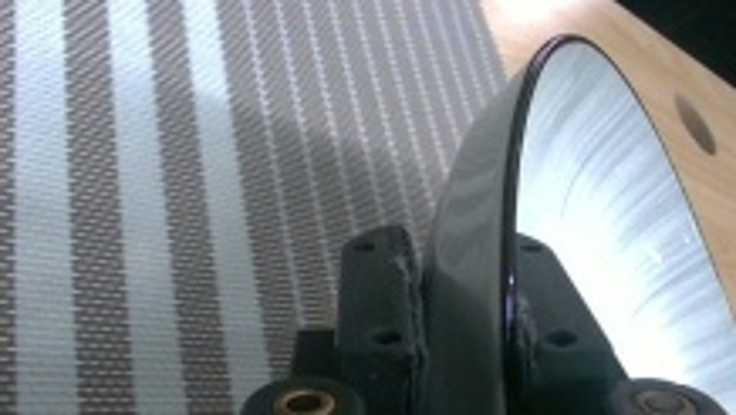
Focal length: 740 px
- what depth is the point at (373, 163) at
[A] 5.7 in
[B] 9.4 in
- [B] 9.4 in
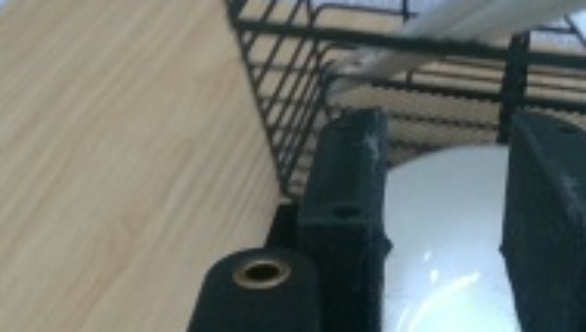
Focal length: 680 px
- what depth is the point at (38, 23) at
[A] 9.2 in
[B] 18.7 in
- [B] 18.7 in
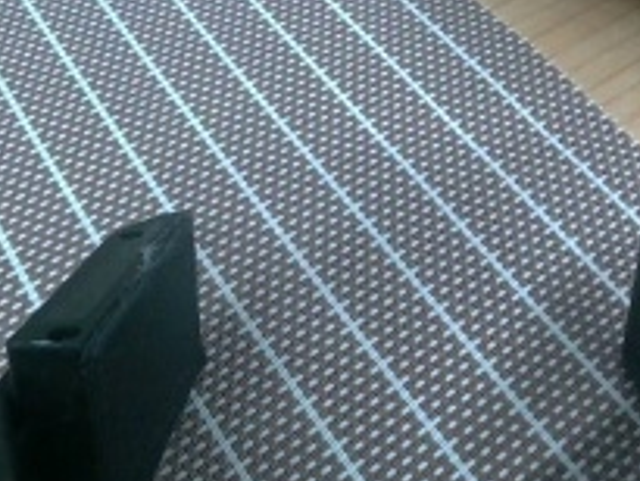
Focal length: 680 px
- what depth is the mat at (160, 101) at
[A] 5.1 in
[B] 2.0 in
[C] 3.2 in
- [A] 5.1 in
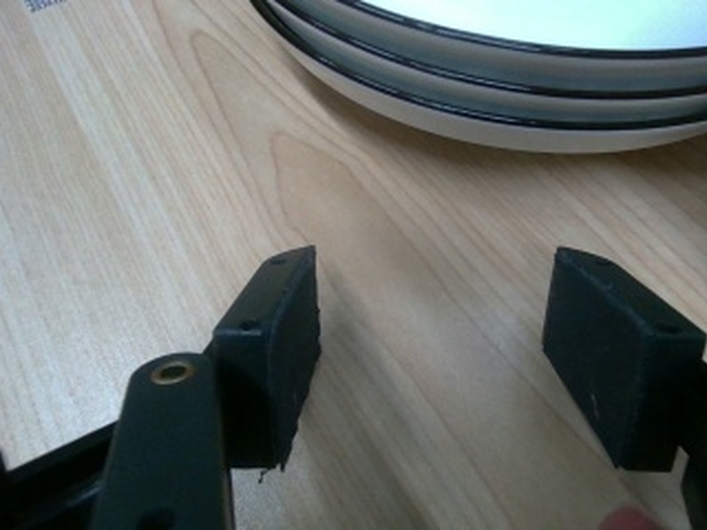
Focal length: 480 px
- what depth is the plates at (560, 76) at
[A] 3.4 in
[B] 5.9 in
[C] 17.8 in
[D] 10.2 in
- [A] 3.4 in
